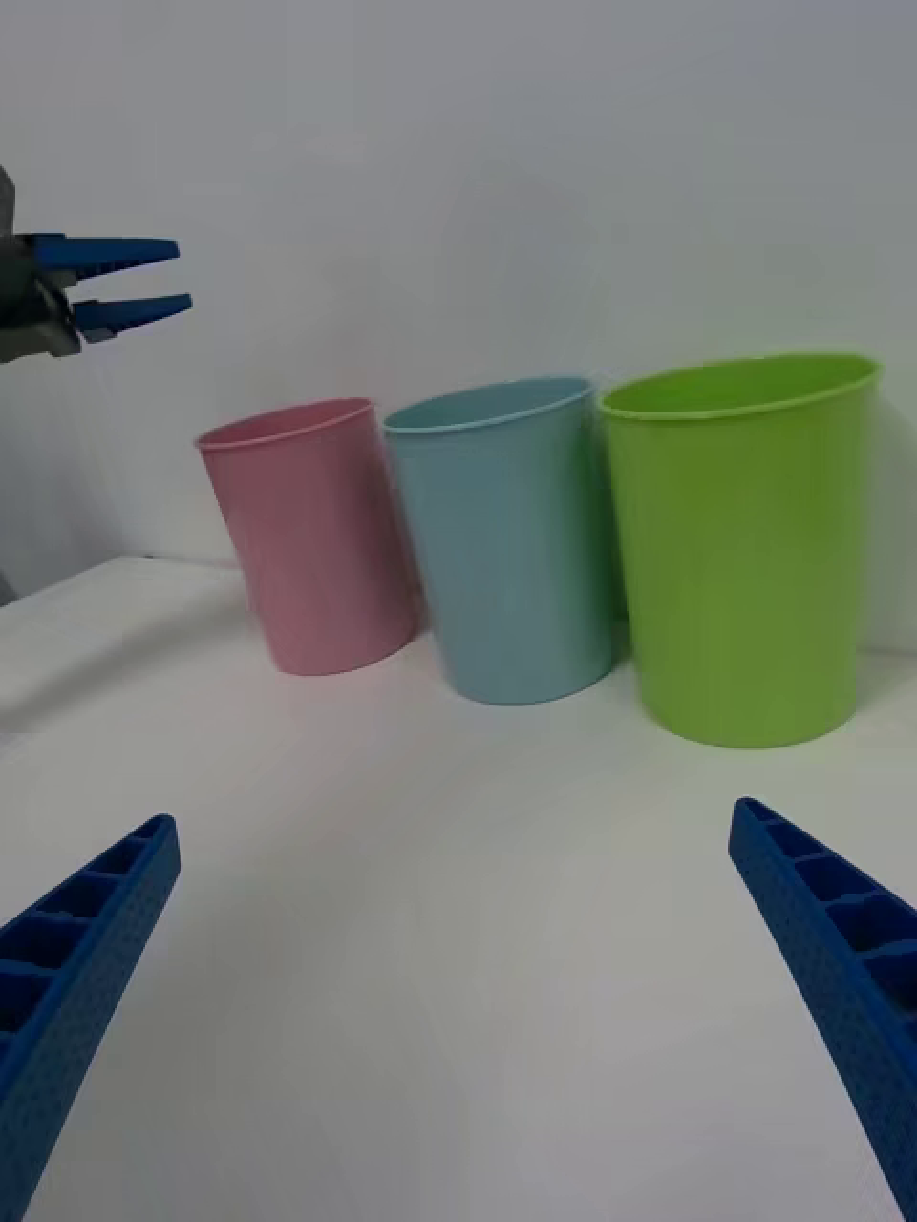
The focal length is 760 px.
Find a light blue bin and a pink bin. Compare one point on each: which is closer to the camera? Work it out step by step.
Light blue bin: pixel (505, 537), depth ≈ 50.6 cm
Pink bin: pixel (316, 537), depth ≈ 62.7 cm
Comparison: 50.6 < 62.7
Closer: light blue bin
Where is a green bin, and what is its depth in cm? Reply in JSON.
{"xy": [747, 545], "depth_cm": 40.8}
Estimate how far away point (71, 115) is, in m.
0.74
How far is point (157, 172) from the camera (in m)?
0.71
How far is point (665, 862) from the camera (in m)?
0.41
